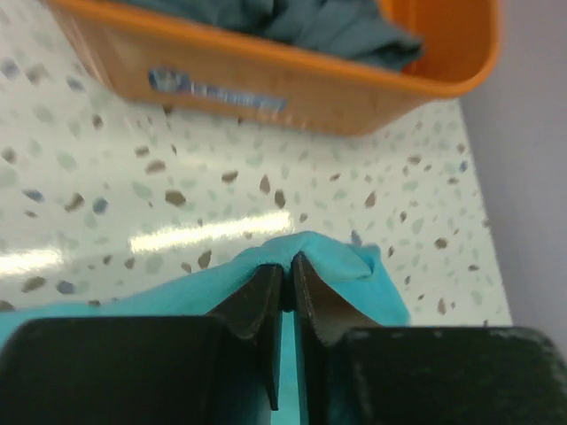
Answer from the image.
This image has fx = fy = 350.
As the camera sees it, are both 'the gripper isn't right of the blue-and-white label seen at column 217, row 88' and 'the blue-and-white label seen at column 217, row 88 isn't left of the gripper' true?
no
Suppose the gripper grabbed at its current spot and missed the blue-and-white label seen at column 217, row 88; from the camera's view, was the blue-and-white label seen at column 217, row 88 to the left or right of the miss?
left
